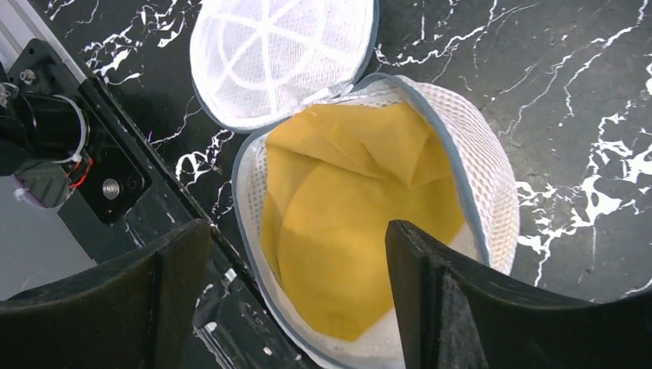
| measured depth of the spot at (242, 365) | 340 mm |
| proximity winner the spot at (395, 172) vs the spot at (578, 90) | the spot at (395, 172) |
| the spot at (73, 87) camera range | 361 mm |
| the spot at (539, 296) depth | 72 mm |
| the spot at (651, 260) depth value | 253 mm |
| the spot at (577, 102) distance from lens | 257 mm |
